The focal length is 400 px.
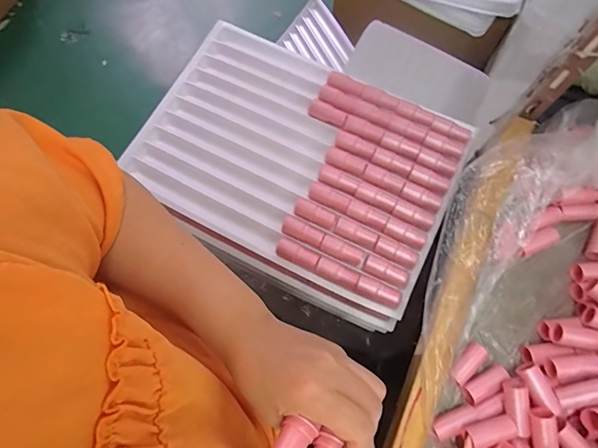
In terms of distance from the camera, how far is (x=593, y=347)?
0.40 meters

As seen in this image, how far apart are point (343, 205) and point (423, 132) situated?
166 mm

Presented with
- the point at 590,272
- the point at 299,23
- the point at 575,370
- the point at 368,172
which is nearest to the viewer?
the point at 575,370

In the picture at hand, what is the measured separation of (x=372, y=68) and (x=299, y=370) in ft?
2.76

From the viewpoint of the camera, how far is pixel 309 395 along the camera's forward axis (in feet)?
0.86

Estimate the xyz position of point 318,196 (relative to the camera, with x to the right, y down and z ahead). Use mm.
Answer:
(27, -38, 557)

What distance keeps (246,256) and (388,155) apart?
24.7 centimetres

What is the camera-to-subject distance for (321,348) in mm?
293

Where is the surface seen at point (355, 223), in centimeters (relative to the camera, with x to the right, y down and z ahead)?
(7.7, -0.1, 54.3)

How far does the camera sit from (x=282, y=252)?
1.746ft

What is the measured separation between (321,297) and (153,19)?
132.8 centimetres

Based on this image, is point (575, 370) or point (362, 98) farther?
point (362, 98)

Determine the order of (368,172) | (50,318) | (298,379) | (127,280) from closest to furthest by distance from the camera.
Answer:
(50,318) < (298,379) < (127,280) < (368,172)

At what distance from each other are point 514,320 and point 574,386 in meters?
0.08

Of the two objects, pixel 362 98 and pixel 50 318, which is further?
pixel 362 98

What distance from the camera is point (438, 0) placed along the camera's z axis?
1.01 m

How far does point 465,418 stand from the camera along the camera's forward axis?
390mm

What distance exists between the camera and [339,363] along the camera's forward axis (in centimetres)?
29.0

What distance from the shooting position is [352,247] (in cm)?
53.4

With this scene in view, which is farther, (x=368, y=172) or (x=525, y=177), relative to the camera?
(x=368, y=172)

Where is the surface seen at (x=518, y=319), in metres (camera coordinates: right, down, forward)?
(0.239, 0.104, 0.436)

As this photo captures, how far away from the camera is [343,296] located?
1.755ft

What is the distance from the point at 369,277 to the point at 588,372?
24.4cm
